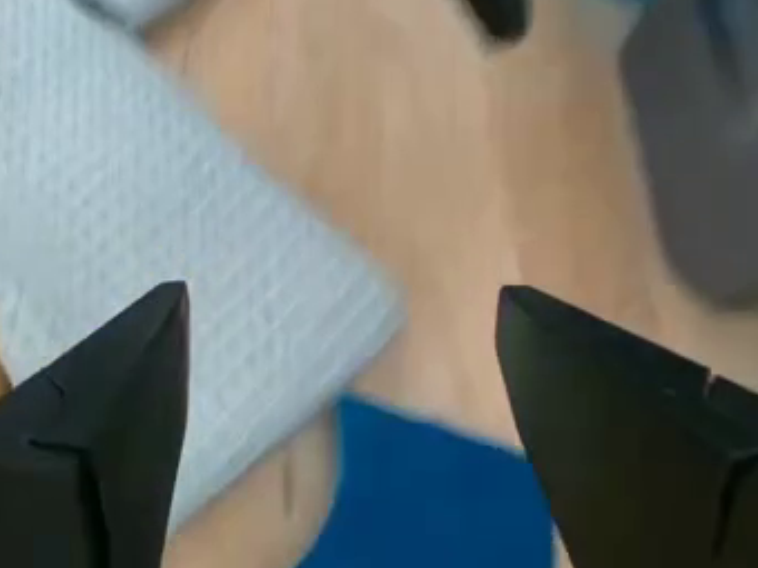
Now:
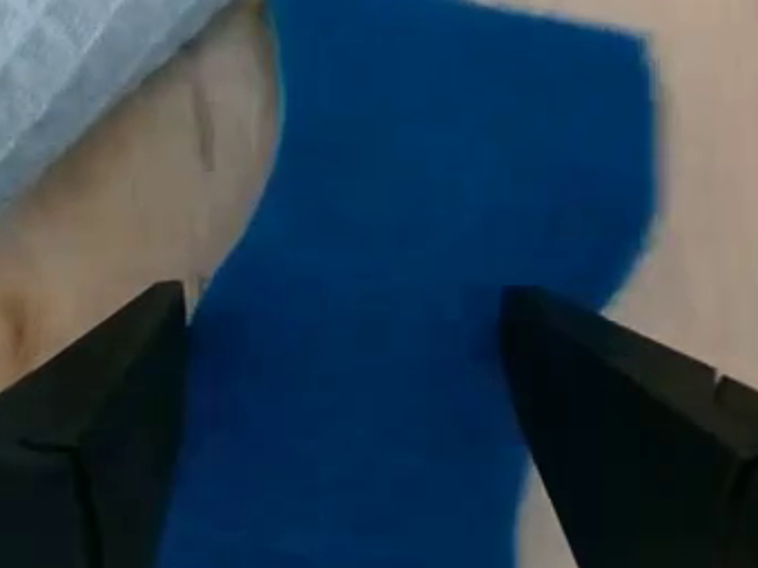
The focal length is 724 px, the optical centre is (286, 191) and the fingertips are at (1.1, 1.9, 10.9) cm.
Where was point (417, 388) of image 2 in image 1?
out of view
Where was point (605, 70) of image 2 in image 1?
[520, 481]
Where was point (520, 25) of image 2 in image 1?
[472, 447]
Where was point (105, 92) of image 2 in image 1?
[236, 470]
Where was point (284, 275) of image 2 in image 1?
out of view
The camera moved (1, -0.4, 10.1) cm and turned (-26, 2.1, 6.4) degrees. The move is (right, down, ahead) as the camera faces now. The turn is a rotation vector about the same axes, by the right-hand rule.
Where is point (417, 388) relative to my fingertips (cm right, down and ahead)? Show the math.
Match in image 1: out of view, so can't triangulate
Estimated depth ≈ 11.7 cm
Right of the camera = (x − centre x) × depth / focal length = (417 − 286) × 11.7 / 724 = 2.1 cm
Down from the camera = (y − centre y) × depth / focal length = (388 − 191) × 11.7 / 724 = 3.2 cm
From the fingertips = (right, down, depth) − fingertips = (2.1, 3.2, 11.7) − (1.1, 1.9, 10.9) = (1.0, 1.3, 0.8) cm
Between the fingers? maybe
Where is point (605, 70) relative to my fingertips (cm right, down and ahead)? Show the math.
Match in image 1: (520, 481)
Lens distortion: small
With the camera's turn undone = (520, 481) rotated by (26, -2.1, -6.4) degrees = (488, 114)
Shift in x = 488 − 605 = -117 px
Pixels from centre = 488 − 286 = 202 px
Depth = (focal length × move right − pixels from centre × move ahead) / shift = (724 × 1 − 202 × 10.1) / (-117) = (724 − 2040.2) / (-117) = -1316.2 / (-117) = 11.2 cm
Right of the camera = (x − centre x) × depth / focal length = (605 − 286) × 11.2 / 724 = 4.9 cm
Down from the camera = (y − centre y) × depth / focal length = (70 − 191) × 11.2 / 724 = -1.9 cm
From the fingertips = (right, down, depth) − fingertips = (4.9, -1.9, 11.2) − (1.1, 1.9, 10.9) = (3.8, -3.8, 0.3) cm
Between the fingers? no
